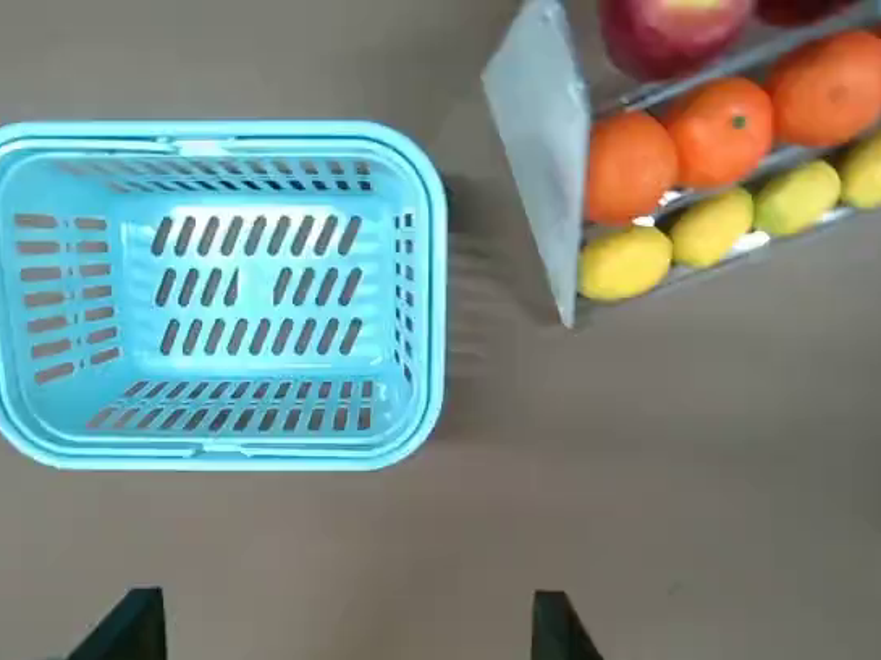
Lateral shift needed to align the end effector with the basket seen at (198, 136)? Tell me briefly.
11.6cm left, approximately.
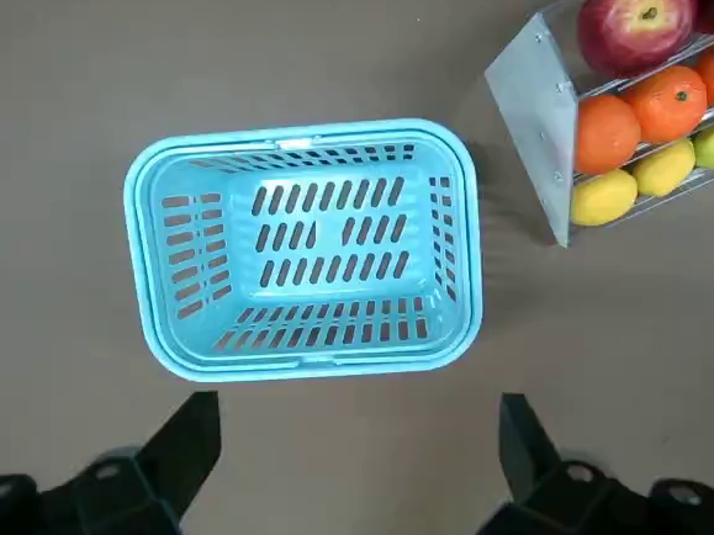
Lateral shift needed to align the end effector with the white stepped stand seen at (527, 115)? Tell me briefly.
14.8cm right, approximately.
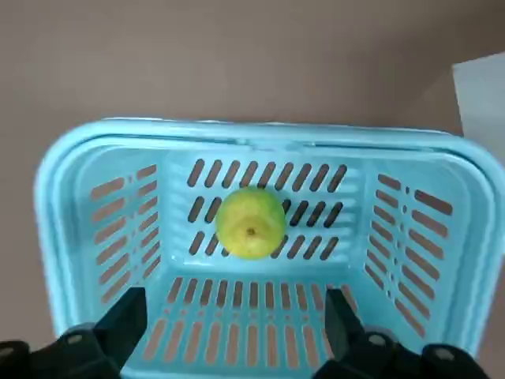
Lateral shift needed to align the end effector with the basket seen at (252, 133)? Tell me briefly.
0.7cm right, approximately.
